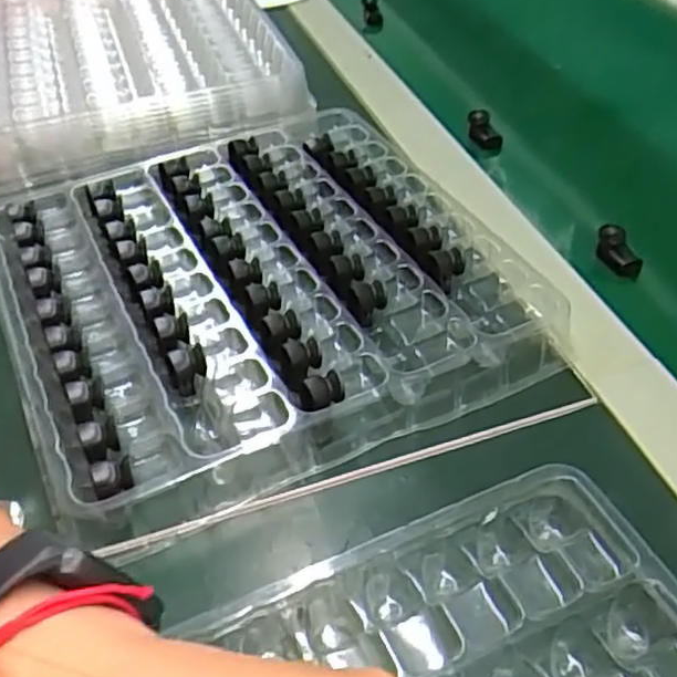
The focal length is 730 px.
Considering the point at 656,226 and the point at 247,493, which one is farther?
the point at 656,226

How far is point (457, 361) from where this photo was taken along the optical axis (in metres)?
0.344

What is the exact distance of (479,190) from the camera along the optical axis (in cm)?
48.3

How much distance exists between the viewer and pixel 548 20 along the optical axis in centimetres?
149.5

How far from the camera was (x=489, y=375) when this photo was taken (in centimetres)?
37.1

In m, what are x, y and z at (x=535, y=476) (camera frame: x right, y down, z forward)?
(0.079, 0.055, 0.292)

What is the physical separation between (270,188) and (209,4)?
27.7 cm

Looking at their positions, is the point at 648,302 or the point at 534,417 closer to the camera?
the point at 534,417

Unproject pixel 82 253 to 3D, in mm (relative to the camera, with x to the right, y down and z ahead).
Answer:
(-145, -48, 417)

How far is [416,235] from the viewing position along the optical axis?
0.407 m

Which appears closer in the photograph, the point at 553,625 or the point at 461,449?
the point at 553,625

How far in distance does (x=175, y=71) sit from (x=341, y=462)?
330 millimetres

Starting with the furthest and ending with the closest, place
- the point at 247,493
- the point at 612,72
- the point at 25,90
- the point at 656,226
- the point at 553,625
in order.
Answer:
the point at 656,226 > the point at 612,72 > the point at 25,90 > the point at 247,493 > the point at 553,625

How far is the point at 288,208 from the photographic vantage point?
1.418ft

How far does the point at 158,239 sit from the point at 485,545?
0.839ft

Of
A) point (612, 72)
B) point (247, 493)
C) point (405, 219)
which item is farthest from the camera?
point (612, 72)

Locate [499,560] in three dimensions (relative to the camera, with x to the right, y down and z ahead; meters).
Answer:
(0.064, 0.089, 0.293)

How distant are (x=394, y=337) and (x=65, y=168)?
0.260 metres

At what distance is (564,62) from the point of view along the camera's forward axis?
1.609 m

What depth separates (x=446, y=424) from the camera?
0.347 meters

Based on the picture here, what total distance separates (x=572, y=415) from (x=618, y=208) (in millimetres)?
1797

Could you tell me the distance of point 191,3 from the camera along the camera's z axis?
0.619 m

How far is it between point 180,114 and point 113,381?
9.03 inches
